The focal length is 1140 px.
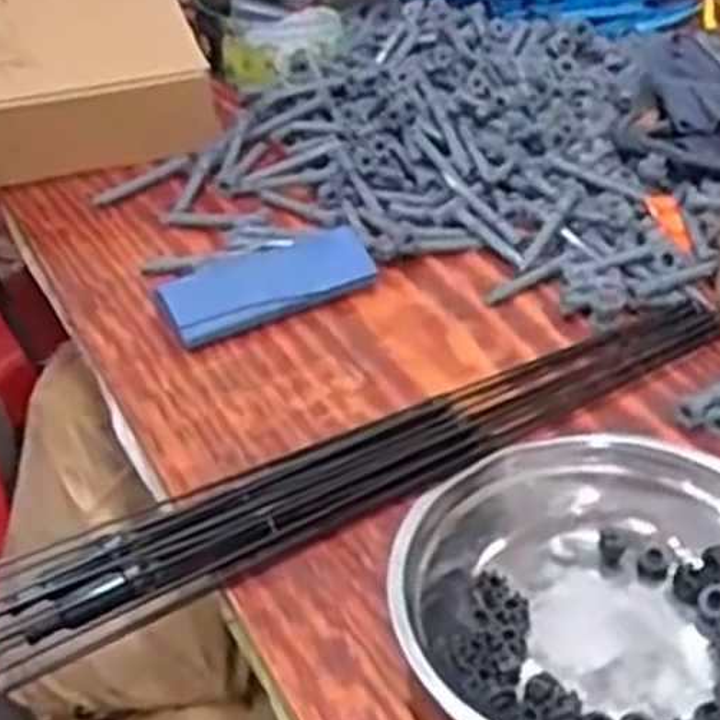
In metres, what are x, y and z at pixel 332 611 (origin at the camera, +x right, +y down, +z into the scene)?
(-0.015, 0.140, 0.643)

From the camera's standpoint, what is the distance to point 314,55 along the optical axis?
1.149 metres

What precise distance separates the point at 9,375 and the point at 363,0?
59.6cm

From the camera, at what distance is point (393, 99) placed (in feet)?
3.314

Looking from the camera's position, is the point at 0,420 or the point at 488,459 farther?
the point at 0,420

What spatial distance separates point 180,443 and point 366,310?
0.188 meters

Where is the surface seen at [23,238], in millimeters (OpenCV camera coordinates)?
(-292, -106, 1003)

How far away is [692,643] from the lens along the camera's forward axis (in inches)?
23.84

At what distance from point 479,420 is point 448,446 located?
0.040 m

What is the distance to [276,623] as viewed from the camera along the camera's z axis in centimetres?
63.9

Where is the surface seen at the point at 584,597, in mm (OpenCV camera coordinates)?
(127, 134, 645)

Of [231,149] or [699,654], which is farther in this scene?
[231,149]

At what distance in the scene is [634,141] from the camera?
99.4 cm

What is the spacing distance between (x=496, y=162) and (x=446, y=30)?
8.09 inches

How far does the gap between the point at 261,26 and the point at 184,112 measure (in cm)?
16.8

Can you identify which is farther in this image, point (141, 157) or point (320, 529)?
point (141, 157)

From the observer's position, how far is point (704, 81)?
0.997m

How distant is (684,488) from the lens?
616 mm

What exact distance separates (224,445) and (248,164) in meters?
0.382

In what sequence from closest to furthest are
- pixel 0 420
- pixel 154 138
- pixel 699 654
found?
pixel 699 654 → pixel 154 138 → pixel 0 420

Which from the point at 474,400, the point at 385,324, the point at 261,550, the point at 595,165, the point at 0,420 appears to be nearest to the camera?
the point at 261,550

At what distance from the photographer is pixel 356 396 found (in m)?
0.786

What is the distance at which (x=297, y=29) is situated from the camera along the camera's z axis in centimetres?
118.5
